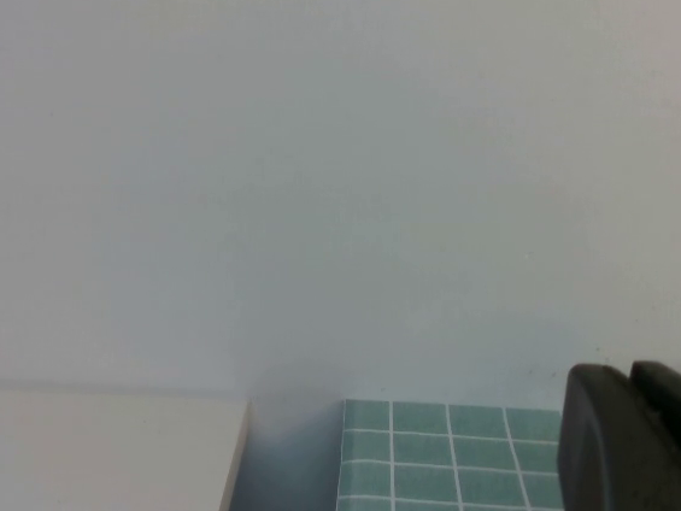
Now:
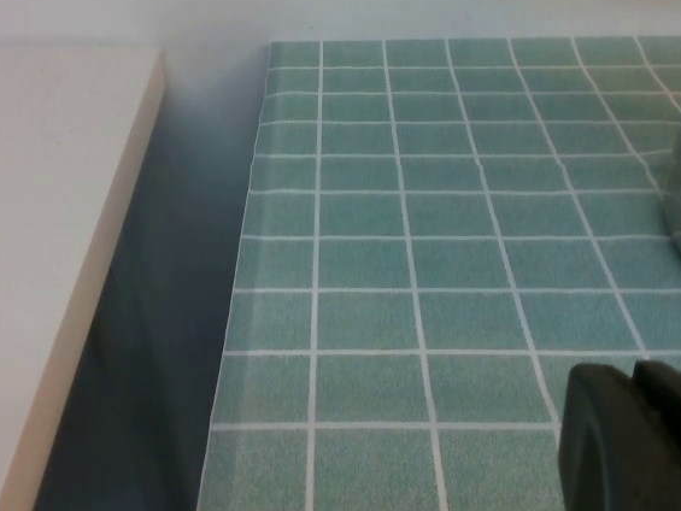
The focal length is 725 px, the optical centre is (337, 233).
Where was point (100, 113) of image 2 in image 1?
[193, 470]
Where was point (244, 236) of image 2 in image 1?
out of view
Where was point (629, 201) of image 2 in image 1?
out of view
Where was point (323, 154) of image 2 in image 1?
out of view
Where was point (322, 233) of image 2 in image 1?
out of view
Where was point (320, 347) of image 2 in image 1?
out of view
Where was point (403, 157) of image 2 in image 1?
out of view
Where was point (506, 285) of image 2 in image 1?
out of view
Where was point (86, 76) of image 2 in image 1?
[181, 426]
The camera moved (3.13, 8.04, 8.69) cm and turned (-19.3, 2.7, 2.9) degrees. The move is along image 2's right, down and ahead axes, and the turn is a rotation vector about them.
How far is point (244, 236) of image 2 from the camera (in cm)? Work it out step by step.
Match in image 1: out of view, so can't triangulate
Estimated depth: about 40.4 cm
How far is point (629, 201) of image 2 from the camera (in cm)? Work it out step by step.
Match in image 1: out of view, so can't triangulate
Estimated depth: about 41.9 cm
